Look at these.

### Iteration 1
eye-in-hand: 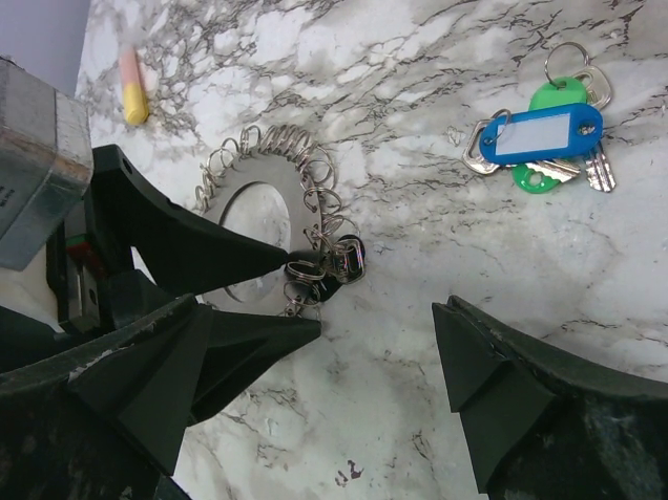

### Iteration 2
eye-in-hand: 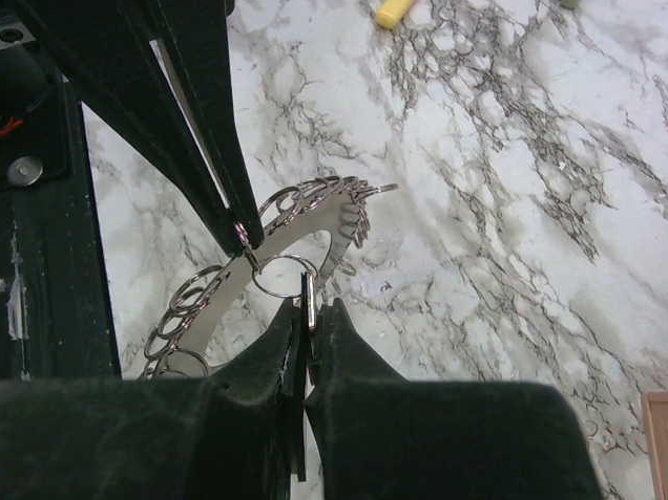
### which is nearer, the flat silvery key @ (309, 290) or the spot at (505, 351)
the flat silvery key @ (309, 290)

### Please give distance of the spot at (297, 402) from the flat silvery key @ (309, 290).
~1.7 inches

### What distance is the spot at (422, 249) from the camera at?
~13.1 inches

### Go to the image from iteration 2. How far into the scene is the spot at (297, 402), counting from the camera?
~3.7 inches

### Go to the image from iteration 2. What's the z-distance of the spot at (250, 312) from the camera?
~12.5 inches

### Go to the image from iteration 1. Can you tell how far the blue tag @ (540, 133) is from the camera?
~6.7 inches

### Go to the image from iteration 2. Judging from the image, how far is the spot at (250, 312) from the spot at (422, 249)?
~5.7 inches

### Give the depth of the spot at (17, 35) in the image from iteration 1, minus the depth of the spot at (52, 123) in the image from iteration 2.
8.1 inches

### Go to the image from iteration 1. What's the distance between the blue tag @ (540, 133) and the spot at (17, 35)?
~28.3 inches

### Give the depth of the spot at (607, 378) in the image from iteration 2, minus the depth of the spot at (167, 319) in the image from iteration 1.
7.0 inches

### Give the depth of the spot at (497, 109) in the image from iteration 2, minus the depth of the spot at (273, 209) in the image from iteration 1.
3.9 inches

